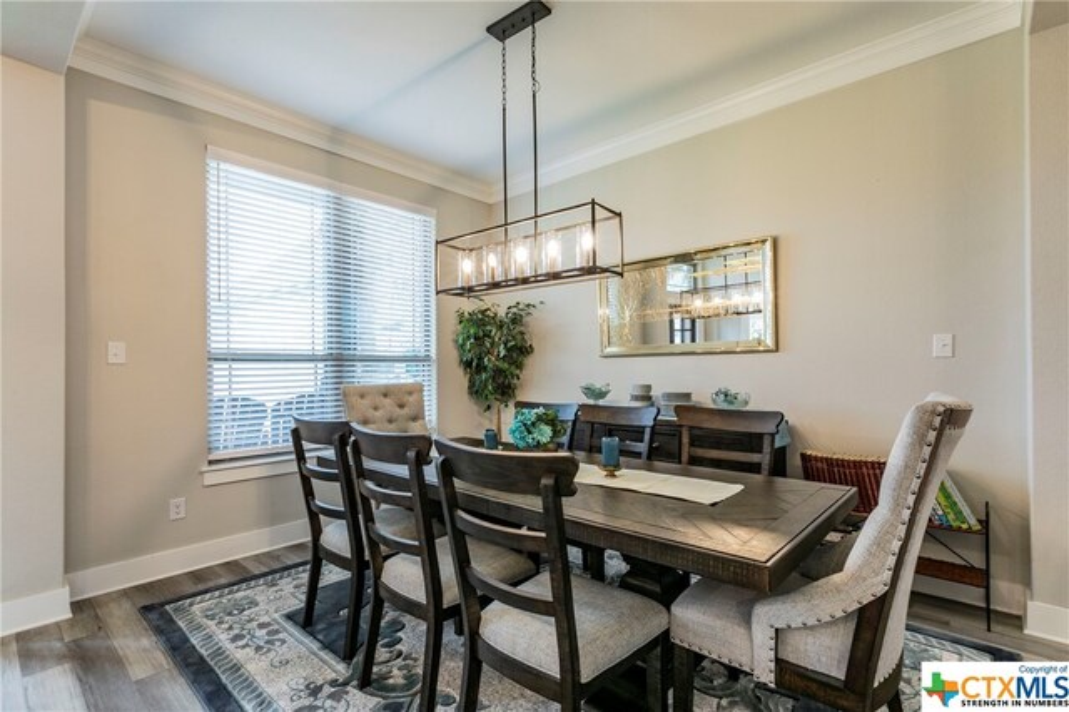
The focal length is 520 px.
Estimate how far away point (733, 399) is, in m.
3.121
